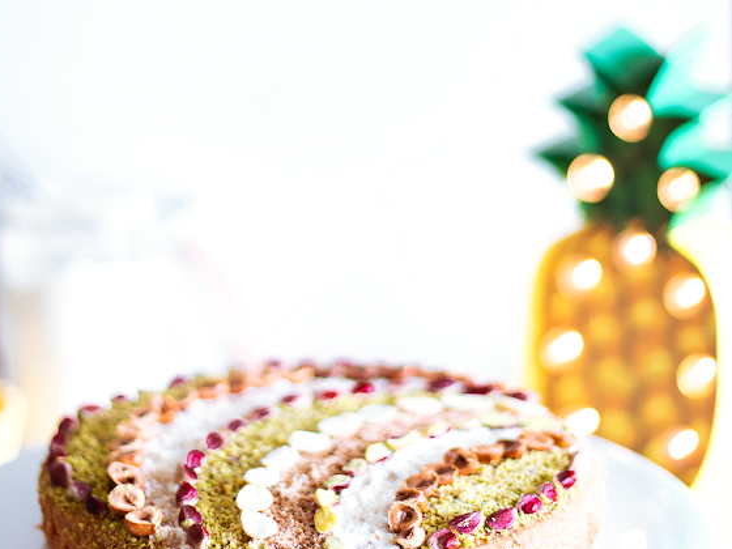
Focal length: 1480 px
The surface at <275, 92> and the round cake @ <318, 501>: which one is nearer to the camera? Format: JSON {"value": "round cake @ <318, 501>"}
I'd like the distance from the camera to the decorative greenery @ <662, 139>. Give it in centimeters. Round it. Format: JSON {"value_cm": 83}
Find the distance between the yellow pineapple body @ <626, 345> and the camera. Give it in centimeters. Round it. Format: JSON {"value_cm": 87}
Relative to the camera, is the surface at <141, 271> farther off than the surface at <485, 543>? Format: JSON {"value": true}
What is the true 3D distance from the surface at <387, 463> to the round cake @ <318, 501>? Give it in centimeters. Round it. Format: JSON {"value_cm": 5}
Say the depth of the surface at <387, 463>. Give it in centimeters. Round it. Format: JSON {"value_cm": 64}
Distance between the yellow pineapple body @ <626, 345> and the decorative greenery @ <662, 139> please
Give it in centimeters. Round it. Format: JSON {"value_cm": 12}
